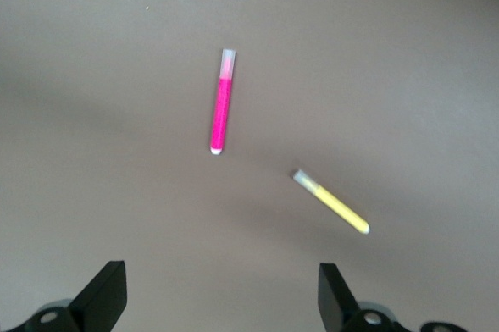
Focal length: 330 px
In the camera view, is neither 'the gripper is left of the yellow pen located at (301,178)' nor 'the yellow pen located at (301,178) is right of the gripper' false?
Yes.
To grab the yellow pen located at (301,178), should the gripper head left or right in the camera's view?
Right.
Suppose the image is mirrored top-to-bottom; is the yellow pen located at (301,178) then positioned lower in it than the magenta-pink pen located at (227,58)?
No.
